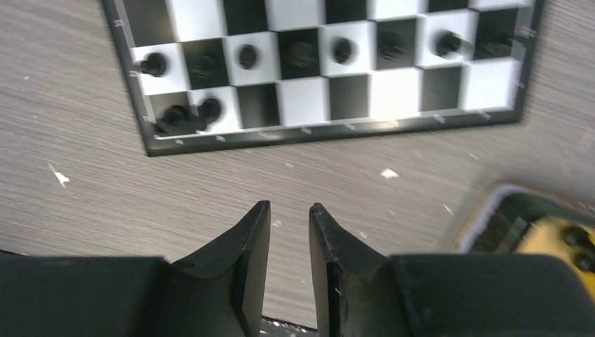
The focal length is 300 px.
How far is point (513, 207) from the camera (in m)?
0.227
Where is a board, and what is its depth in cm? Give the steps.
Location: (252, 73)
Edge pixels: (125, 78), (529, 78)
Size in the image = 529 − 125 = 404 px
Physical size ≈ 27.7 cm
Distance from the camera = focal length × physical size / size in the image = 300 × 27.7 / 404 = 20.6 cm
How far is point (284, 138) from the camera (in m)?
0.224
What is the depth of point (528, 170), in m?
0.246
